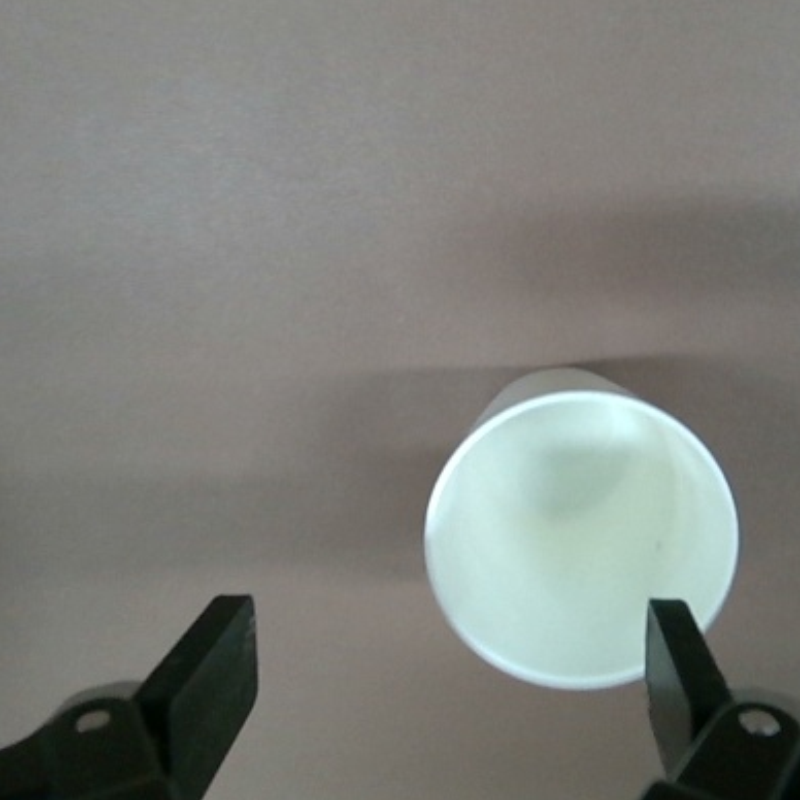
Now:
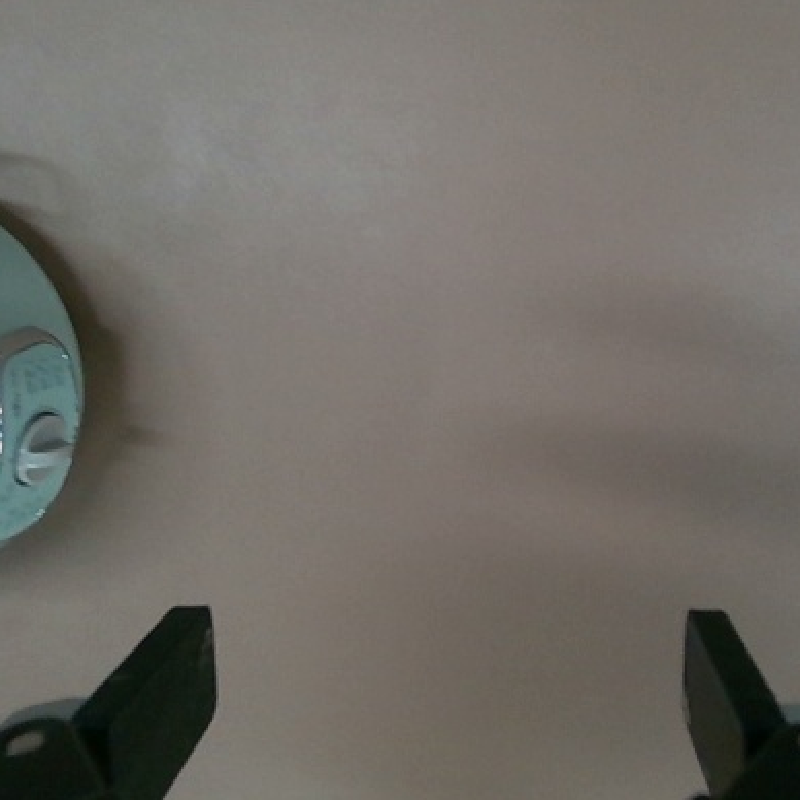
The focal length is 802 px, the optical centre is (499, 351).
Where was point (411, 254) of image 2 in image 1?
[284, 110]
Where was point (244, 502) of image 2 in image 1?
[113, 637]
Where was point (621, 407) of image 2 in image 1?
[756, 309]
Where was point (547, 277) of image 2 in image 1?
[556, 89]
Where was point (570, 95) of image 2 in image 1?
out of view
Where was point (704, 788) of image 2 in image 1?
on the gripper
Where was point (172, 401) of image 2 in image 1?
out of view
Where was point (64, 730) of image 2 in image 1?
on the gripper
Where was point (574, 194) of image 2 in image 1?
out of view
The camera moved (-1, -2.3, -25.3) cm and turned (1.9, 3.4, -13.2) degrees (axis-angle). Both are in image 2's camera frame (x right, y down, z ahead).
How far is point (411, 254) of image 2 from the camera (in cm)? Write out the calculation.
In image 1: (284, 110)
Lens distortion: small
With the camera's turn undone = (284, 110) rotated by (-1.9, -3.4, 13.2) degrees = (294, 87)
Shift in y = 87 − 254 = -167 px
Pixels from centre = 87 − 351 = -264 px
Depth = (focal length × move down − pixels from centre × move ahead) / shift = (802 × (-2.3) − (-264) × (-25.3)) / (-167) = (-1844.6 − 6679.2) / (-167) = -8523.8 / (-167) = 51.0 cm
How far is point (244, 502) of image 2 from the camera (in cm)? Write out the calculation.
In image 1: (113, 637)
Lens distortion: small
With the camera's turn undone = (113, 637) rotated by (-1.9, -3.4, 13.2) degrees = (-13, 571)
Shift in x = -13 − 244 = -257 px
Pixels from centre = -13 − 499 = -512 px
Depth = (focal length × move right − pixels from centre × move ahead) / shift = (802 × (-1) − (-512) × (-25.3)) / (-257) = (-802 − 12953.6) / (-257) = -13755.6 / (-257) = 53.5 cm
